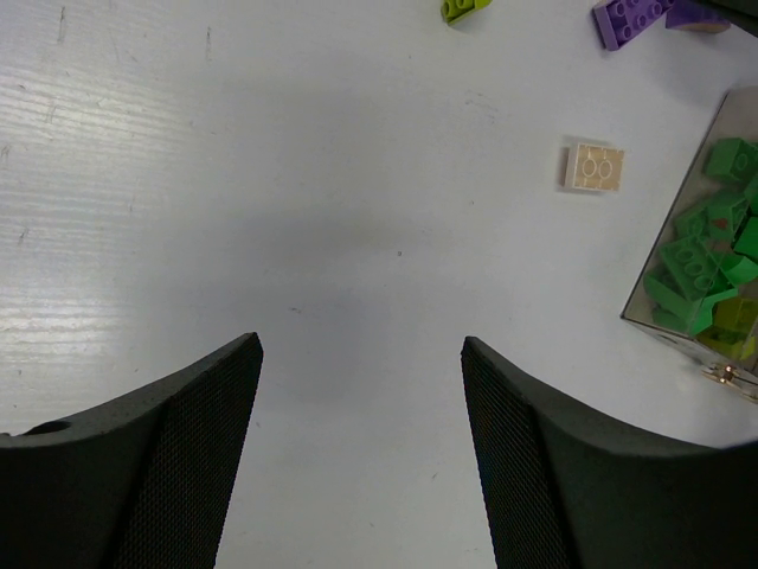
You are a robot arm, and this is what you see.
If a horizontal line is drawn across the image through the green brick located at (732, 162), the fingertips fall below it.
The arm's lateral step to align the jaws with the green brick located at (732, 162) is 293 millimeters right.
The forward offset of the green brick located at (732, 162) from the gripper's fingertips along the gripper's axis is 239 millimeters.
